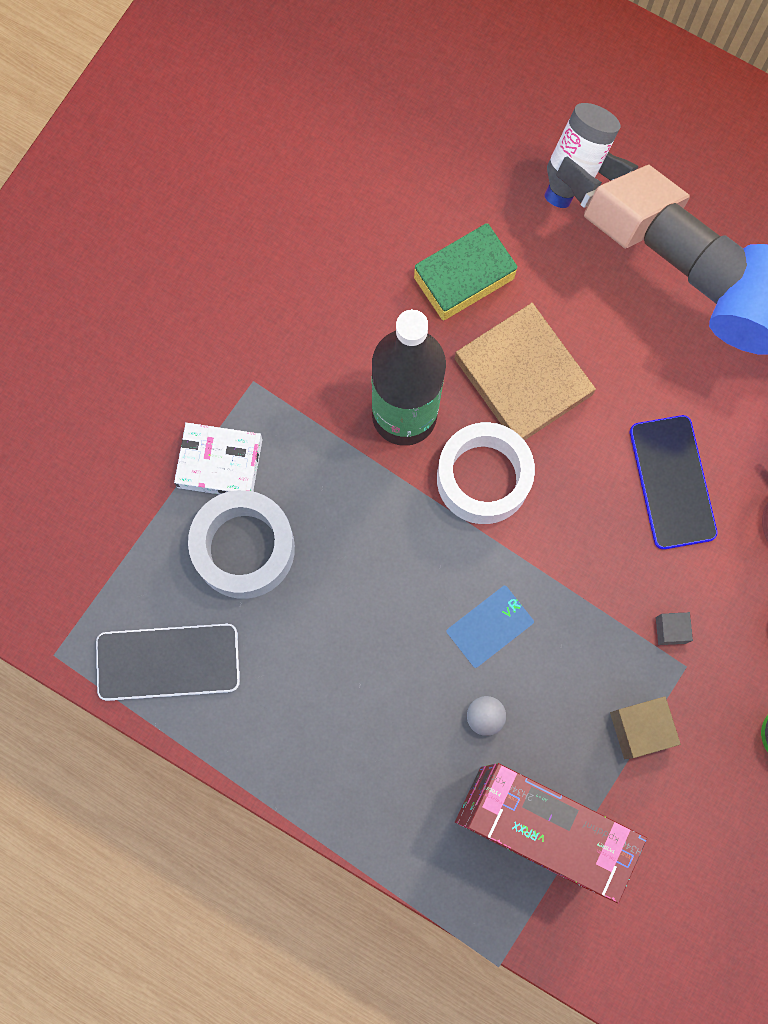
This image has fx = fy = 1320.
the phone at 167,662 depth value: 1.5 metres
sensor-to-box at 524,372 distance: 1.5 metres
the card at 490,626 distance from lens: 1.5 metres
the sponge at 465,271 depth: 1.5 metres
